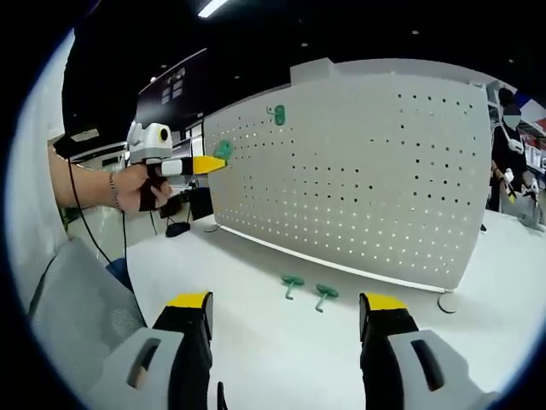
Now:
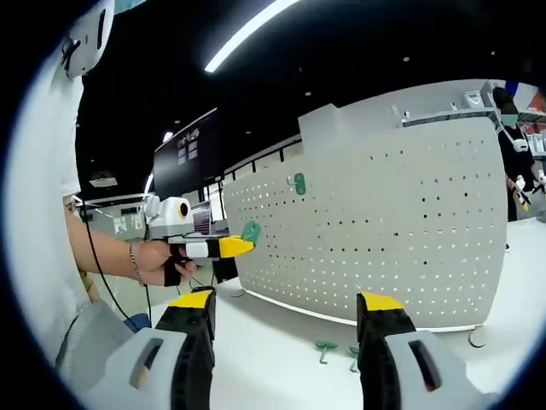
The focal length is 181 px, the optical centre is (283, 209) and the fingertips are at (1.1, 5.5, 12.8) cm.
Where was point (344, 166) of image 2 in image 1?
[326, 102]
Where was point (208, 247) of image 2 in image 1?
[182, 164]
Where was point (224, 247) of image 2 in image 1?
[197, 164]
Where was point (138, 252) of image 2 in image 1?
[118, 177]
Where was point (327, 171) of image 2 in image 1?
[308, 105]
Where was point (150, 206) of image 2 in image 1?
[132, 134]
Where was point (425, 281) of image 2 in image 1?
[394, 239]
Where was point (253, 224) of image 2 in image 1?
[227, 143]
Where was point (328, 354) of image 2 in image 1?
[294, 290]
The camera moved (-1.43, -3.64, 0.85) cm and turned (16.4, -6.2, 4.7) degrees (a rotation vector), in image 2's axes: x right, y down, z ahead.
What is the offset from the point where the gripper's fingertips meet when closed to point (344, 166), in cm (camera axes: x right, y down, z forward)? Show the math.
Same point in image 1: (326, 102)
Lens distortion: too large to triangulate
Depth by eye ≈ 30.2 cm
Right of the camera ≈ 10.8 cm
Down from the camera ≈ -7.8 cm
From the fingertips = (right, down, depth) − fingertips = (10.8, -7.8, 30.2) − (1.1, 5.5, 12.8) = (9.7, -13.3, 17.4) cm
Between the fingers? no
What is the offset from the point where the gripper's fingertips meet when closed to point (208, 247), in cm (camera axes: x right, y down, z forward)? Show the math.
Same point in image 1: (182, 164)
Lens distortion: too large to triangulate
Depth by eye ≈ 23.6 cm
Right of the camera ≈ -10.6 cm
Down from the camera ≈ 5.3 cm
From the fingertips = (right, down, depth) − fingertips = (-10.6, 5.3, 23.6) − (1.1, 5.5, 12.8) = (-11.7, -0.2, 10.8) cm
Between the fingers? no
